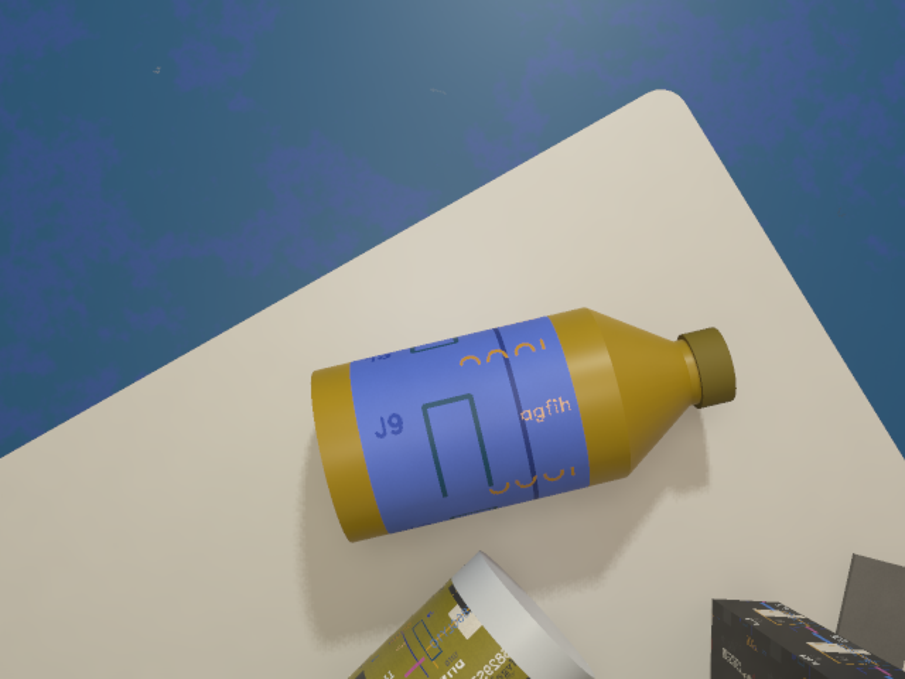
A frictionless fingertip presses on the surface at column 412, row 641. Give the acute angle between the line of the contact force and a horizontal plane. approx. 31°
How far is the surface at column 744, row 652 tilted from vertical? approx. 0°
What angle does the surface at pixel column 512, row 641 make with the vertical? approx. 82°
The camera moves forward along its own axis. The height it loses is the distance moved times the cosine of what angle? approx. 5°
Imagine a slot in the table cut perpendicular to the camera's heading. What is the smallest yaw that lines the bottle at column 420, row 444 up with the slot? approx. 13°
